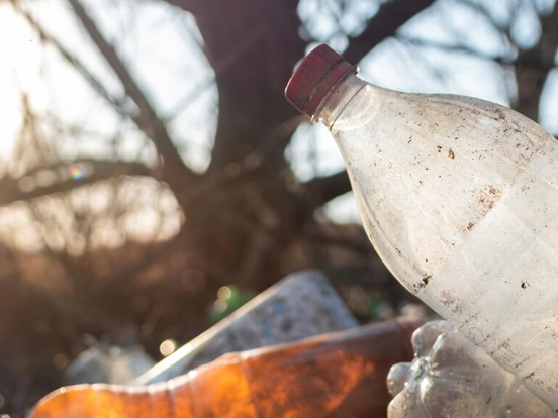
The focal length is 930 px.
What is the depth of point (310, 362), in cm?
54.2
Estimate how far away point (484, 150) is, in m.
0.420
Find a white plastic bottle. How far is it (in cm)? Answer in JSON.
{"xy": [501, 230], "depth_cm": 41.7}
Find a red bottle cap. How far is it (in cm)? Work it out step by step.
Location: (315, 79)
Endpoints: (294, 107), (336, 53)
Apparent span = sqrt((336 - 294)^2 + (107 - 53)^2) = 68 px
Physical span: about 3.0 cm
Depth = focal length * physical span / apparent span = 930 * 3.0 / 68 = 41.0 cm
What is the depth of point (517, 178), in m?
0.416
